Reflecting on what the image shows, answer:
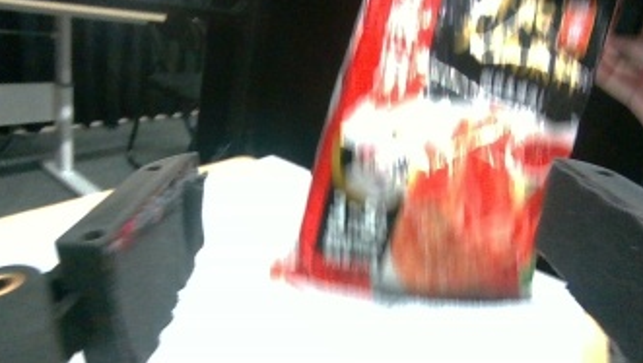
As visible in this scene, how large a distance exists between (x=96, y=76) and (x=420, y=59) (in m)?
2.51

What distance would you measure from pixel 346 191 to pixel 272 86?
5.010 ft

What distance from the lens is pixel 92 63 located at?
224.3 centimetres

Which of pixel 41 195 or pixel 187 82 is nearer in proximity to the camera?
pixel 41 195

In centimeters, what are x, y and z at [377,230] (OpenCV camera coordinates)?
(2.5, 2.1, 18.6)

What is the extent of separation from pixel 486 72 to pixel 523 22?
0.108ft

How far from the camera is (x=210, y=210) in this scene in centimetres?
53.2

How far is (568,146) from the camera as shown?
8.51 inches

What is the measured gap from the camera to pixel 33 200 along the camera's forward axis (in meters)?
1.68

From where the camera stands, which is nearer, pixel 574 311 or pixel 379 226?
pixel 379 226

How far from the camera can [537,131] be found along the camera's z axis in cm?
21.0

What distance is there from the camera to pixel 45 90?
5.567ft

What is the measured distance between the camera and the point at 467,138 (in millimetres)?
195

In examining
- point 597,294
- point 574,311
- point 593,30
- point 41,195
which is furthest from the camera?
point 41,195

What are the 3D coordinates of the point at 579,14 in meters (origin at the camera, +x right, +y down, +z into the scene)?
(0.132, -0.085, 0.207)

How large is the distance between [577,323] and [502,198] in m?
0.37

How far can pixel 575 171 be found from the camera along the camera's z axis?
8.9cm

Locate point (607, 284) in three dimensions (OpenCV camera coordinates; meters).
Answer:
(0.054, 0.020, 0.079)

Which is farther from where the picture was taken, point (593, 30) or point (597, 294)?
point (593, 30)

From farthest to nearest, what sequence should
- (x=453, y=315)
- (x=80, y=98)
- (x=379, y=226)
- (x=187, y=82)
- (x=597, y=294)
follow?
(x=80, y=98) > (x=187, y=82) > (x=453, y=315) > (x=379, y=226) > (x=597, y=294)

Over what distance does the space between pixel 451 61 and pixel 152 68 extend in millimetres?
2596

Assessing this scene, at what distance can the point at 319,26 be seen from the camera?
1.49 metres

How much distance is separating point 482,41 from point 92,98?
100.58 inches
